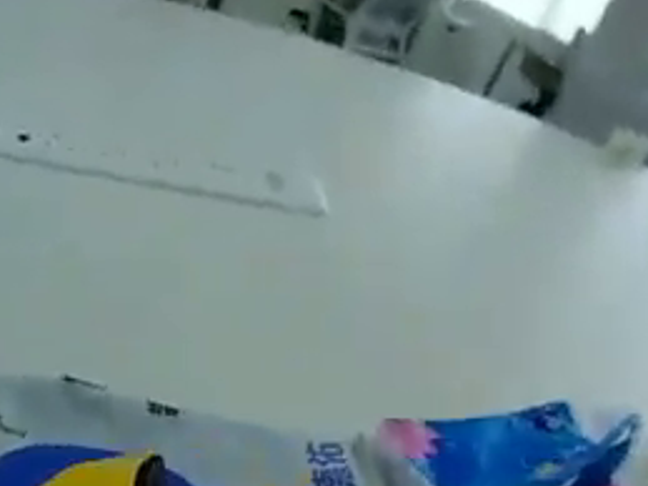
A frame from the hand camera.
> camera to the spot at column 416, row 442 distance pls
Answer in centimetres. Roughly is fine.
Around 23 centimetres
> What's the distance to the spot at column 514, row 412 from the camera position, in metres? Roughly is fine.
Around 0.27 metres
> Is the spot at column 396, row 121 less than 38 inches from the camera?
Yes
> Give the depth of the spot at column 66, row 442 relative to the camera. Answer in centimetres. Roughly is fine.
Around 17 centimetres
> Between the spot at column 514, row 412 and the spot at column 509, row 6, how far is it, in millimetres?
Around 3857 millimetres
